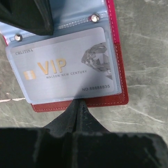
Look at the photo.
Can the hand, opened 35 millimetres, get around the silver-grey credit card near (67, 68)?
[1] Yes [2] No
2
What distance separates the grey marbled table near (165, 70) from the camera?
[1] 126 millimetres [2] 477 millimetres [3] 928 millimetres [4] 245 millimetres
1
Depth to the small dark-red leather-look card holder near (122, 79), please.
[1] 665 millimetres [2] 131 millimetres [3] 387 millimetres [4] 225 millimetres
2
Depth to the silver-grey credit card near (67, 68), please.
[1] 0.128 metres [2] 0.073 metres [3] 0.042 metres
1
